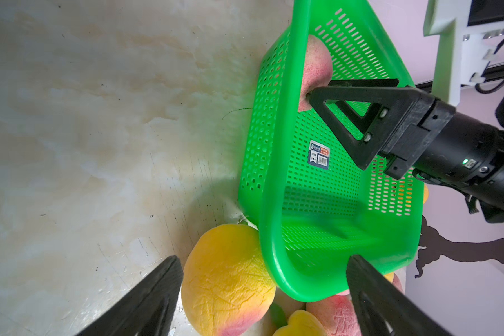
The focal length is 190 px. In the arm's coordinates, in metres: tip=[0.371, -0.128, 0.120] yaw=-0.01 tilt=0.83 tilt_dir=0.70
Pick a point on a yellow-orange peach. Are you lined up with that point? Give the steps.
Yellow-orange peach: at (226, 278)
Where the gripper would land if it went straight down: (189, 222)
Error right in the picture ~ 0.004 m
Error up in the picture ~ -0.024 m
Picture right, in the arm's axes = (cos(yaw), sin(yaw)) = (cos(-0.01), sin(-0.01)) = (1.000, -0.010)
Picture up, in the arm's axes = (-sin(yaw), cos(yaw)) = (0.010, 1.000)
Move = error right * picture right + error up * picture up = 0.004 * (1.000, -0.010) + (-0.024) * (0.010, 1.000) = (0.004, -0.024) m
New position = tip + move = (0.371, -0.128) + (0.004, -0.024) = (0.375, -0.152) m
Distance to move = sqrt(0.004**2 + (-0.024)**2) = 0.024 m
Lined up (within 0.02 m)? 0.024 >= 0.02, so no
